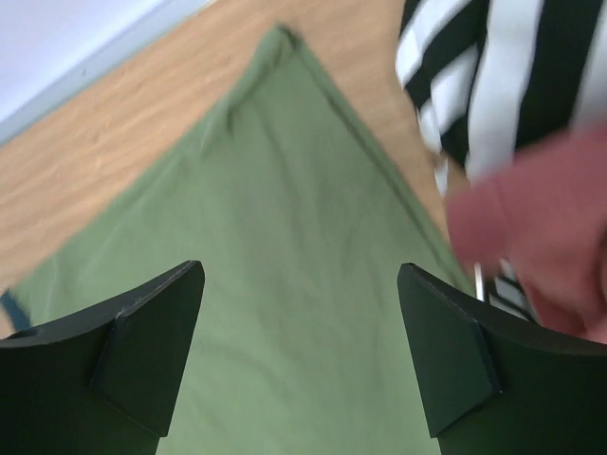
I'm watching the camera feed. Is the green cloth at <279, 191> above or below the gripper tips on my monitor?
In the frame, the green cloth at <279, 191> is above the gripper tips.
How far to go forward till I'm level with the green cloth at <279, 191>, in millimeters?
In the pointing direction, the distance still to close between the jaws and the green cloth at <279, 191> is 119 mm.
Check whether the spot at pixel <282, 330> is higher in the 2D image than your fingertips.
No.
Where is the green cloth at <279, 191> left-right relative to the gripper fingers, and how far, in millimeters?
Measured left/right from the fingertips, the green cloth at <279, 191> sits 17 mm left.
